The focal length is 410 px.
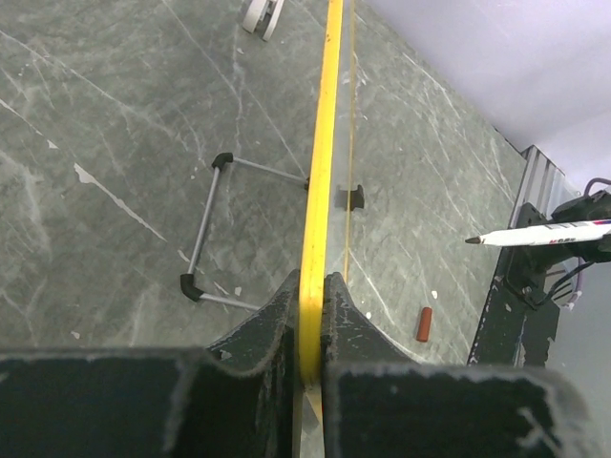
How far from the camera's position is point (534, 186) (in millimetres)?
724

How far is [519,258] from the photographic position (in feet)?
1.91

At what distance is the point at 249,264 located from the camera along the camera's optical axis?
1.302 feet

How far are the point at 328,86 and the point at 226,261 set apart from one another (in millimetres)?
268

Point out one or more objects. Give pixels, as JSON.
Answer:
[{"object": "thin grey wire leg", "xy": [204, 227]}]

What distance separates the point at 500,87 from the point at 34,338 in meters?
0.81

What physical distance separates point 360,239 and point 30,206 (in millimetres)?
314

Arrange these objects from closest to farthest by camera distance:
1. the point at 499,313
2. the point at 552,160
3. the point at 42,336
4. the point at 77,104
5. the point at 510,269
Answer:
the point at 42,336 < the point at 77,104 < the point at 499,313 < the point at 510,269 < the point at 552,160

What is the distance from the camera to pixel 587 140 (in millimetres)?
740

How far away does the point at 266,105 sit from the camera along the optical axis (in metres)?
0.50

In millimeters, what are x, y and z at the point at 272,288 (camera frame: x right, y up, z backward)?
(-31, -57, -397)

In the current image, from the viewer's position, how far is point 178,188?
399 millimetres

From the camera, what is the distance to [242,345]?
8.1 cm

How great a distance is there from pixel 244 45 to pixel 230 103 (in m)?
0.11

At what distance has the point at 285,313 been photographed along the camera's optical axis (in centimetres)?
10.0

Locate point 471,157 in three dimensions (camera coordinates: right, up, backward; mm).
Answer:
(276, 118, -667)

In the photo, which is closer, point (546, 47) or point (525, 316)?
point (525, 316)

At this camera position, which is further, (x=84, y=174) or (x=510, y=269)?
(x=510, y=269)
